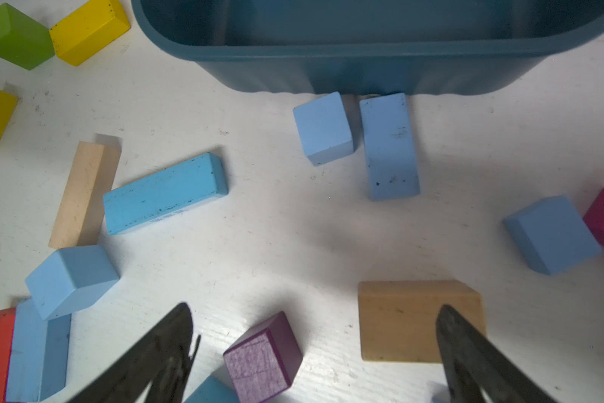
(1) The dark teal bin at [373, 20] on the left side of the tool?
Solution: no
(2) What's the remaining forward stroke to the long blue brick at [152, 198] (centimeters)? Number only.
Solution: 8.7
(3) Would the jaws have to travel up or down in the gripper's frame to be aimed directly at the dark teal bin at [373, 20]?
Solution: up
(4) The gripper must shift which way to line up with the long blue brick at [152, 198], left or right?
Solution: left
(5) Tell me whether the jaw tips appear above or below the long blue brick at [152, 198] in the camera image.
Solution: below
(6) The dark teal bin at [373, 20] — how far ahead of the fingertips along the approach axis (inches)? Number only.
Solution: 5.8
